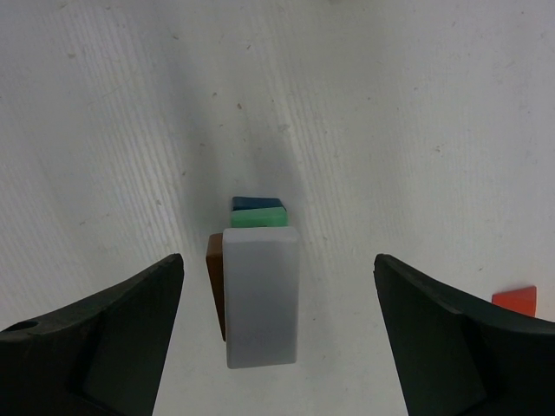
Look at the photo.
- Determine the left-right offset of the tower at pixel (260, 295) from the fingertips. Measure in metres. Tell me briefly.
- For the tower at pixel (260, 295): 0.008 meters to the left.
